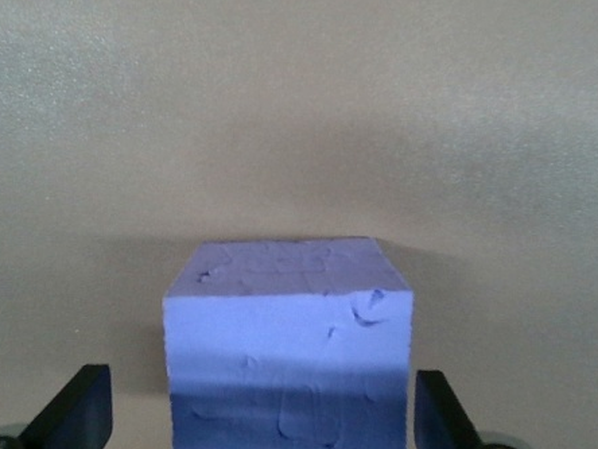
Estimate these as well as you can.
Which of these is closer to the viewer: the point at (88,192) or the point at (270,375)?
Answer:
the point at (270,375)
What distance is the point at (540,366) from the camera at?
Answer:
20.3 cm
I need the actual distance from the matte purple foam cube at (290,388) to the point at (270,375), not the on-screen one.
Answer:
0.6 cm
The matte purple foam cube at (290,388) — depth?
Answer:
13.5 cm
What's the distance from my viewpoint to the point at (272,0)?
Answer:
17.1 cm
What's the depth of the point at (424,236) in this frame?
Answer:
19.0 cm
